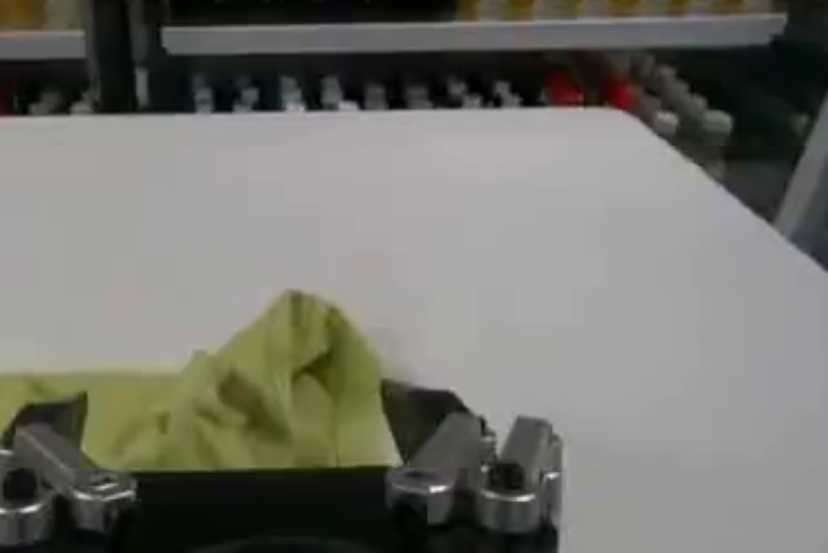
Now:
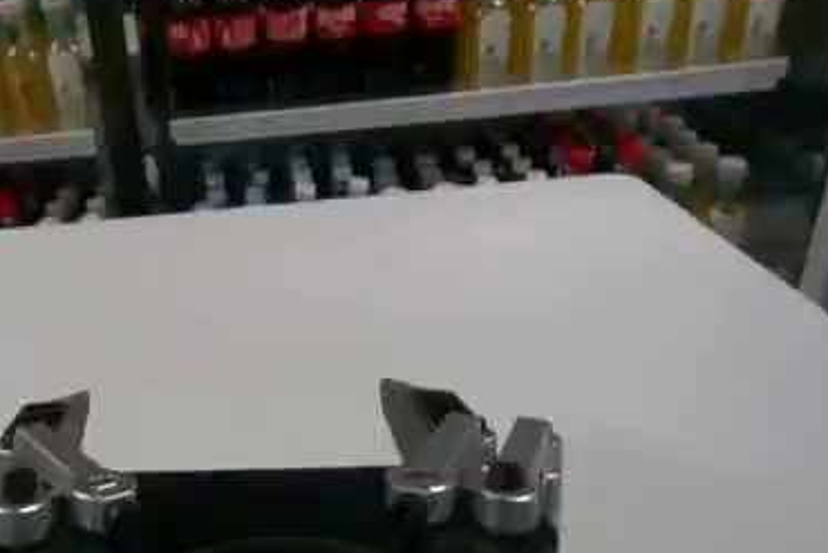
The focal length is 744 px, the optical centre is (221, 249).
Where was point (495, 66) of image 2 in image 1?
out of view
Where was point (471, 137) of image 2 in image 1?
[464, 71]
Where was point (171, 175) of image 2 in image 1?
[159, 86]
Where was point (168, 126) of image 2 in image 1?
[160, 34]
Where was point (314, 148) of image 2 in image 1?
[306, 70]
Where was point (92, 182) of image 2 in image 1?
[79, 87]
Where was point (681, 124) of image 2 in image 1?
[673, 74]
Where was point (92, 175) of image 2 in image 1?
[80, 80]
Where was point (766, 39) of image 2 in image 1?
out of view
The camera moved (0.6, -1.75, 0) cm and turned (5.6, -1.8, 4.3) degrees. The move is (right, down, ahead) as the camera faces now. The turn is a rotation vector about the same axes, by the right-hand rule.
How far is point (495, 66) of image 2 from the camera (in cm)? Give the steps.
In image 1: out of view, so can't triangulate
Depth by eye ≈ 107.6 cm
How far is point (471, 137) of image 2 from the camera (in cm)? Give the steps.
In image 1: (464, 71)
Lens distortion: small
Without the rotation = (464, 71) rotated by (-5.6, 1.8, -4.3) degrees = (474, 127)
Disparity in y = 127 - 137 = -10 px
Pixels from centre = 127 - 249 = -122 px
Depth = (focal length · move down - pixels from centre · move ahead) / disparity = (744 · (-1.75) - (-122) · 0) / (-10) = (-1302 - 0) / (-10) = -1302 / (-10) = 130.2 cm
